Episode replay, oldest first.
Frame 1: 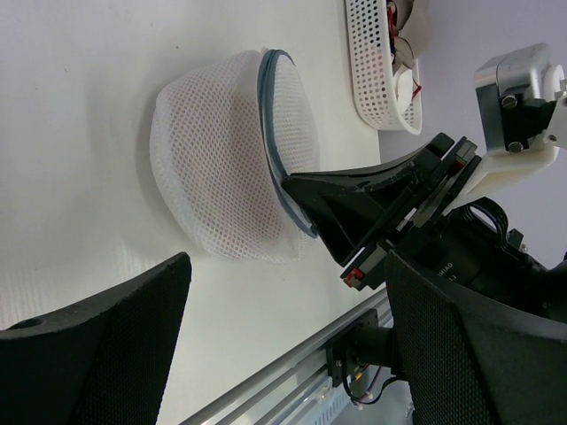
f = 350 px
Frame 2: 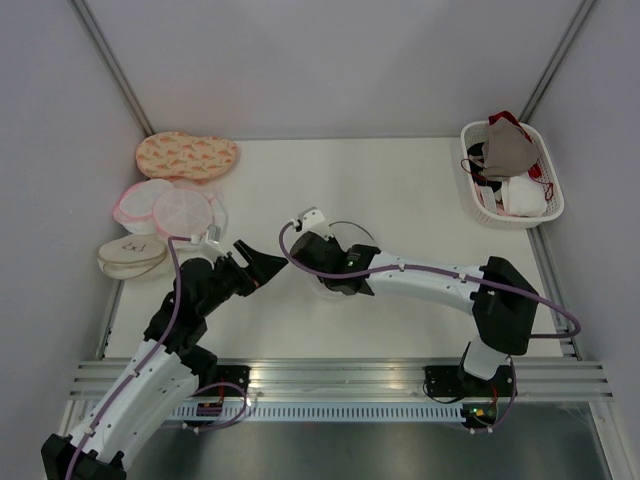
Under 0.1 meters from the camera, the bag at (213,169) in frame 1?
No
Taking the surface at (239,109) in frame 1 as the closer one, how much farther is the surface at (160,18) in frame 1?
0.043 meters
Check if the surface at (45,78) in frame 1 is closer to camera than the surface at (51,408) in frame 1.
No
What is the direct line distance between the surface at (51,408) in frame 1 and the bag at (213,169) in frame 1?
0.219 meters
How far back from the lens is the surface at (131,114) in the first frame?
0.285 meters
